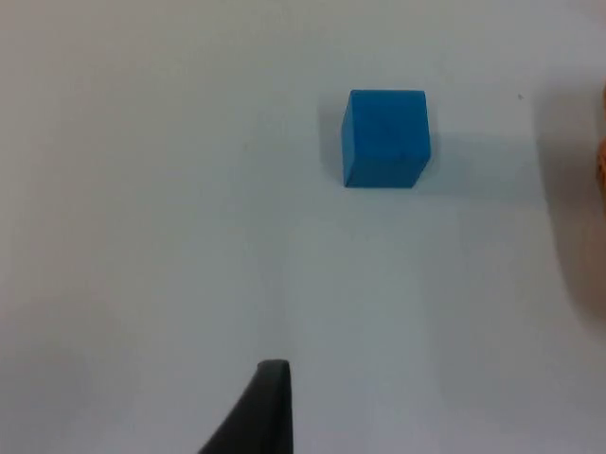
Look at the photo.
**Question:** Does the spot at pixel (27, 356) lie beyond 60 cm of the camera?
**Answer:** no

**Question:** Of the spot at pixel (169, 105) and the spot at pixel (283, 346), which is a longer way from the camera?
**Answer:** spot at pixel (169, 105)

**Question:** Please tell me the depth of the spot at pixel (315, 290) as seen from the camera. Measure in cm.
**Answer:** 37.7

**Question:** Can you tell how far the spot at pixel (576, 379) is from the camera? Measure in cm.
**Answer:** 36.8

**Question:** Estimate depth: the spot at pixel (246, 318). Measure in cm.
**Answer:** 36.7

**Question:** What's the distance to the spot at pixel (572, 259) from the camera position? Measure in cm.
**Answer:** 39.7

